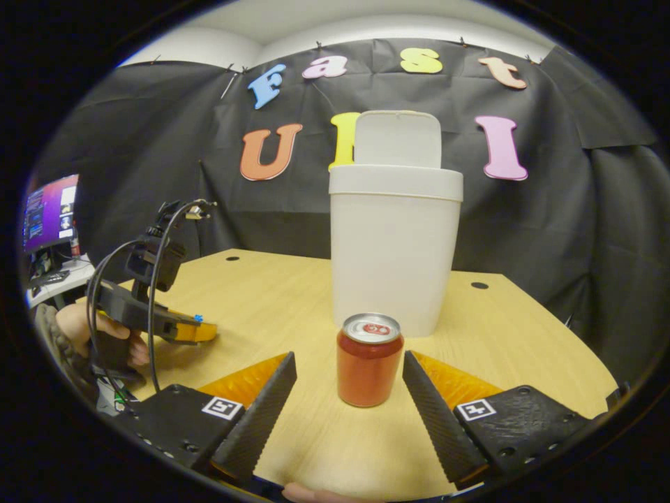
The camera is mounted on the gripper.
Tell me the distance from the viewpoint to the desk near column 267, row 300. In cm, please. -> approx. 48.1 cm
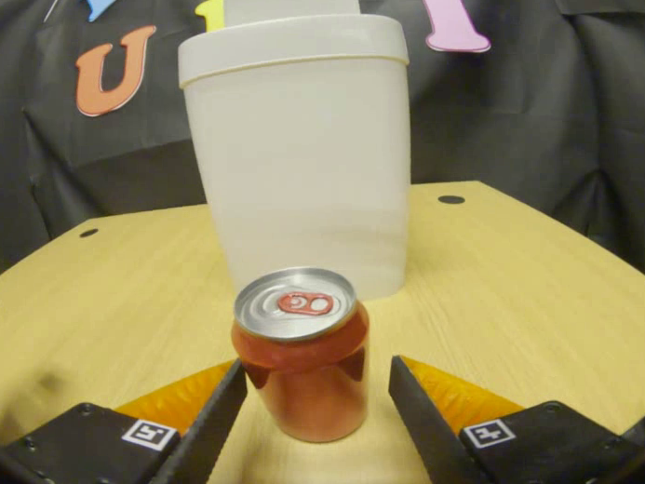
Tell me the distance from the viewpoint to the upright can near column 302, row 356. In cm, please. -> approx. 11.0 cm
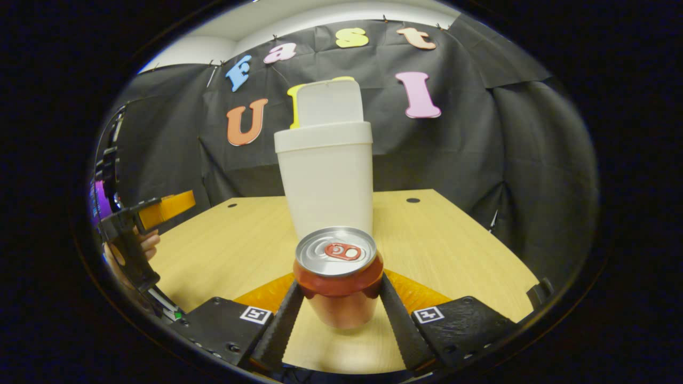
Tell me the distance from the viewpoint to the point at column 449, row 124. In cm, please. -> approx. 59.5 cm
